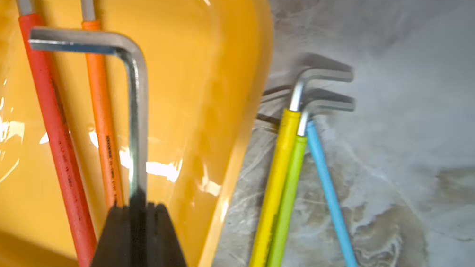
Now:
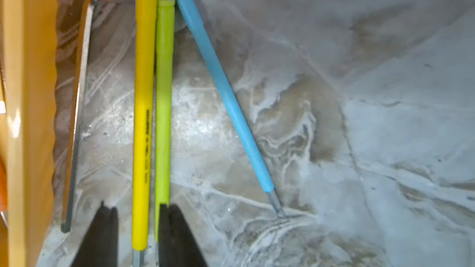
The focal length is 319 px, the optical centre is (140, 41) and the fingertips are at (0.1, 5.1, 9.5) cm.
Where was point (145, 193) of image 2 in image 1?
out of view
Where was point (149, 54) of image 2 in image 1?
[283, 172]
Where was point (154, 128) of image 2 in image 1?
[276, 228]
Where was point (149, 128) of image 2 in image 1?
[273, 228]
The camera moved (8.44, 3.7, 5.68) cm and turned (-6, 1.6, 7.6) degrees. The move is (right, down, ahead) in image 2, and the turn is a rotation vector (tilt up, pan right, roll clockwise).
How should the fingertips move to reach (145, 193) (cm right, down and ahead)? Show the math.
Match in image 1: out of view, so can't triangulate
Estimated depth: about 16.1 cm
Right of the camera: about 0.3 cm
Down from the camera: about 7.2 cm
Offset = (right, down, depth) - fingertips = (0.3, 7.2, 16.1) - (0.1, 5.1, 9.5) = (0.2, 2.1, 6.6) cm
Would the fingertips close on that exact spot? no
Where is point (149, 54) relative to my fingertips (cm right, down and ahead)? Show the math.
Match in image 1: (283, 172)
Lens distortion: small
With the camera's turn undone = (283, 172) rotated by (6, -1.6, -7.6) degrees = (281, 115)
Shift in x = 281 - 149 = 132 px
Pixels from centre = 281 - 140 = 141 px
Depth = (focal length * move right - pixels from centre * move ahead) / shift = (319 * 8.44 - 141 * 5.68) / 132 = (2692.36 - 800.88) / 132 = 1891.48 / 132 = 14.3 cm
Right of the camera = (x - centre x) * depth / focal length = (149 - 140) * 14.3 / 319 = 0.4 cm
Down from the camera = (y - centre y) * depth / focal length = (54 - 41) * 14.3 / 319 = 0.6 cm
Offset = (right, down, depth) - fingertips = (0.4, 0.6, 14.3) - (0.1, 5.1, 9.5) = (0.3, -4.5, 4.8) cm
Would the fingertips close on that exact spot? no
